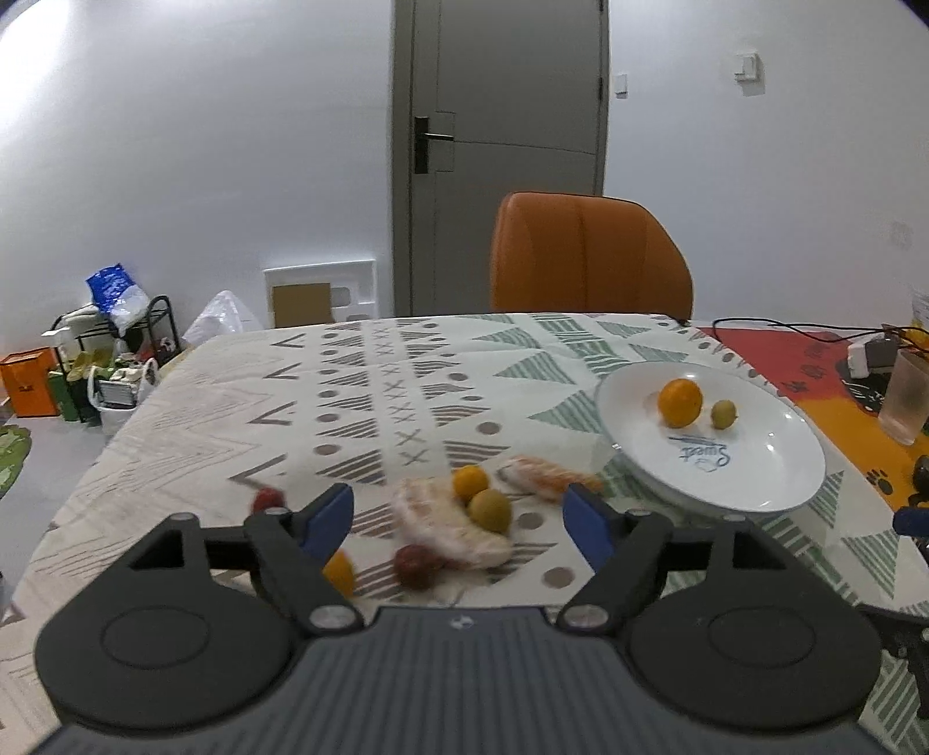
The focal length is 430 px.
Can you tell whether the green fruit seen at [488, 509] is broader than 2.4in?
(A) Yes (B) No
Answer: B
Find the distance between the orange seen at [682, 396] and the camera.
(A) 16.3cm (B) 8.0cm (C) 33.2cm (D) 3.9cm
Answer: C
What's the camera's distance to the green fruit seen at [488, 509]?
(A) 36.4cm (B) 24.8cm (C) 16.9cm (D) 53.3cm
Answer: B
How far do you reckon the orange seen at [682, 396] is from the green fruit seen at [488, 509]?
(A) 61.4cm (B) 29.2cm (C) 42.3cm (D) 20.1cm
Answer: D
